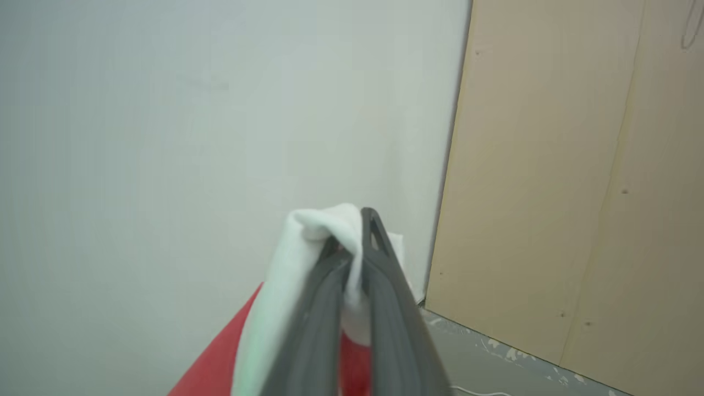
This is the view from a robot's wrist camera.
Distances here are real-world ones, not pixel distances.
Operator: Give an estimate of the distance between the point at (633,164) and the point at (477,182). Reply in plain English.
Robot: The vector from the point at (633,164) to the point at (477,182) has a length of 48.9 cm.
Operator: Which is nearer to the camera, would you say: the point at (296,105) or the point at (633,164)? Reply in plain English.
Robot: Comparing the point at (296,105) with the point at (633,164), the nearer to the camera is the point at (296,105).
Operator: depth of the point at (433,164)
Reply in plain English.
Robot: The range from the camera to the point at (433,164) is 113.5 cm.
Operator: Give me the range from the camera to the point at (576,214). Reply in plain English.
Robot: The photo places the point at (576,214) at a depth of 92.7 cm.
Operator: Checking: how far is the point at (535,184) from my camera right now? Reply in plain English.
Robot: The camera is separated from the point at (535,184) by 99.3 cm.
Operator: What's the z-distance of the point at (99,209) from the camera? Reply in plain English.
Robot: From where the picture was taken, the point at (99,209) is about 35.8 cm away.
